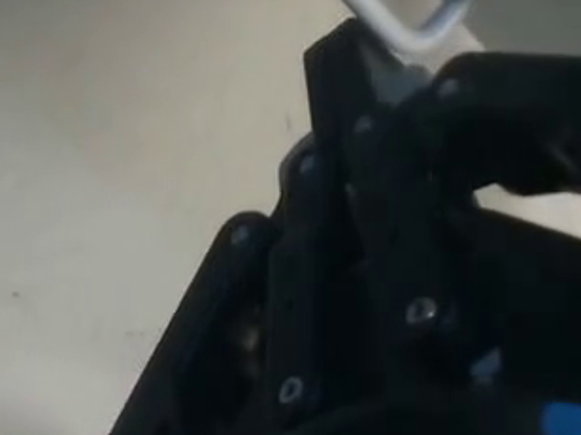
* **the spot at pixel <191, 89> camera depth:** 56.0 cm
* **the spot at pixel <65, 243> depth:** 54.9 cm
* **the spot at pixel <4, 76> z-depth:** 50.8 cm
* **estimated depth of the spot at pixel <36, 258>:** 54.4 cm
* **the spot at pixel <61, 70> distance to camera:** 52.1 cm
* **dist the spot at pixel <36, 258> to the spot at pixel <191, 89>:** 11.2 cm
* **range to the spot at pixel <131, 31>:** 53.3 cm
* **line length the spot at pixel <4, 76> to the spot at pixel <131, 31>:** 6.4 cm
